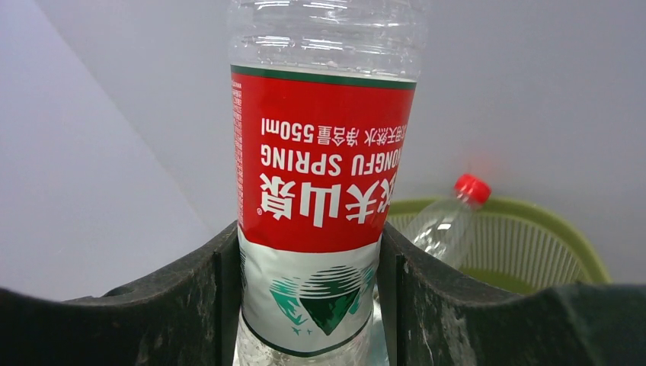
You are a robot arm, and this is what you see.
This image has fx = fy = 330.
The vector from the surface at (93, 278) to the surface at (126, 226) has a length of 117 mm.
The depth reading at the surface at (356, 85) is 86 mm.
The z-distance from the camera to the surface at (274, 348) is 119 mm.
